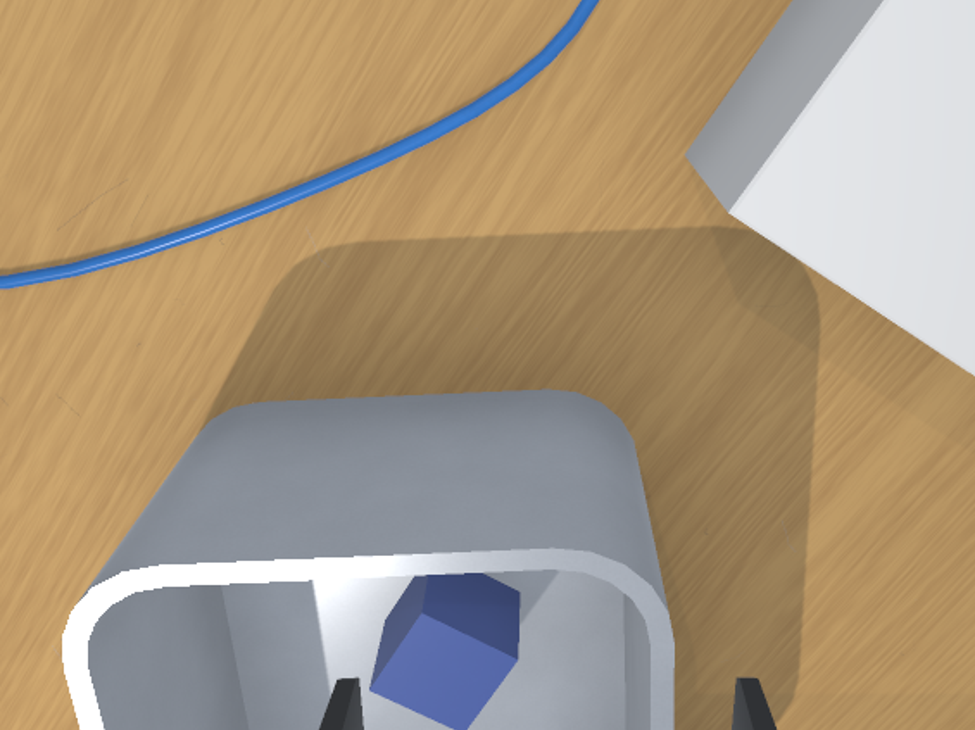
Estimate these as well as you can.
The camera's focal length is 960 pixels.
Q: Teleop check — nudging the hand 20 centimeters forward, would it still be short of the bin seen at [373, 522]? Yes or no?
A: No.
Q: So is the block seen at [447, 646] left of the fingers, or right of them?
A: Left.
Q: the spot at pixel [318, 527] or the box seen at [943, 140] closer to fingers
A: The spot at pixel [318, 527].
